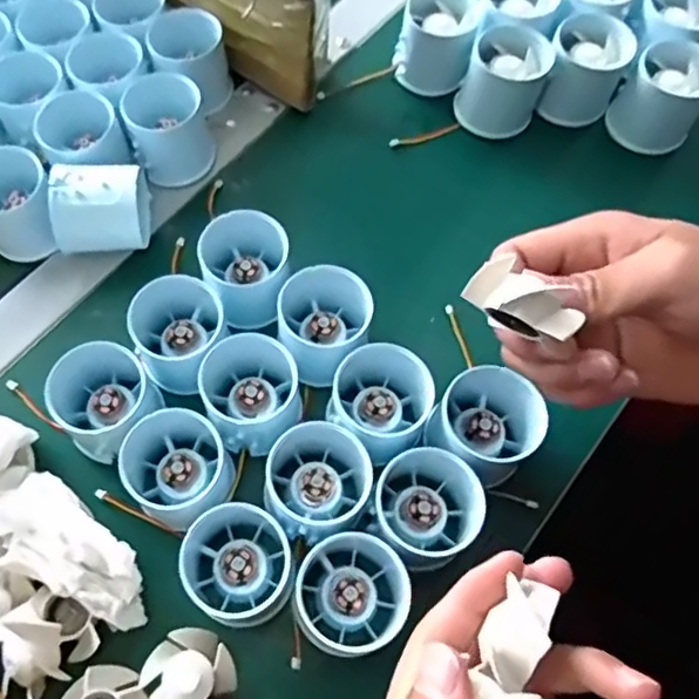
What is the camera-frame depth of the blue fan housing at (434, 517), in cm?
33.6
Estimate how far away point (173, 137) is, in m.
0.418
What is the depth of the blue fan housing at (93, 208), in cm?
41.7
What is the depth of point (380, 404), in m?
0.339
